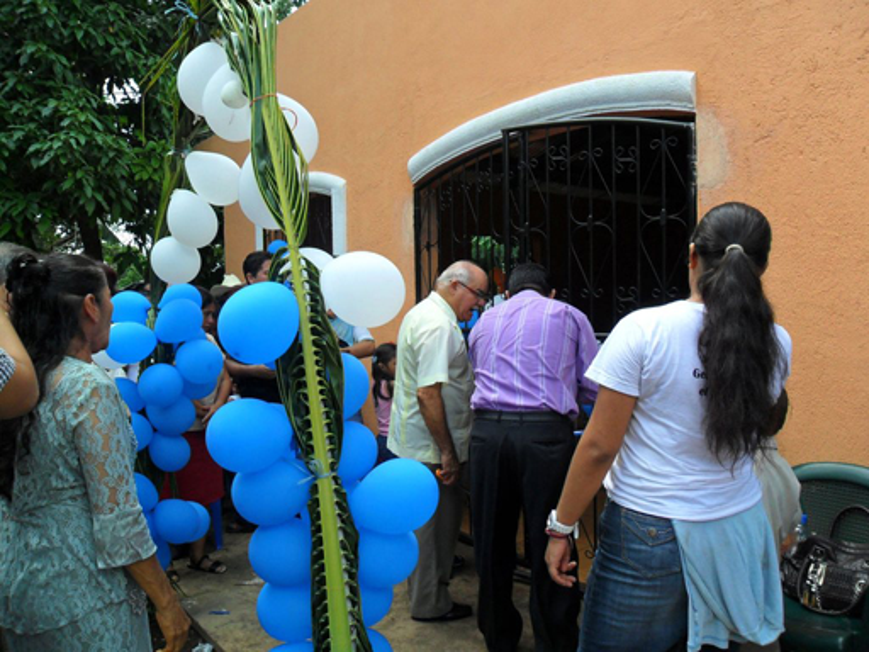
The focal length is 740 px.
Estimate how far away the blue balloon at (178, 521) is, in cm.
360.2
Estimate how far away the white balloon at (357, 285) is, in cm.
217.4
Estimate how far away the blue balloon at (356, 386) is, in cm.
220.7
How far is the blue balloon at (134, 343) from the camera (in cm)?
338.1
